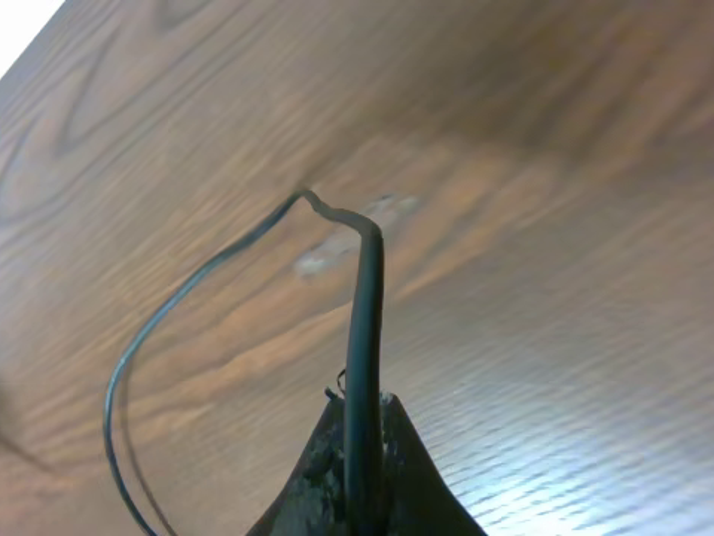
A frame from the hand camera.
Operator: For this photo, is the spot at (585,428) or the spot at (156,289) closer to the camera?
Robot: the spot at (585,428)
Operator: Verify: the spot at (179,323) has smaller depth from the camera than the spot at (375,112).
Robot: no
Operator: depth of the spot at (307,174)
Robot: about 288 mm
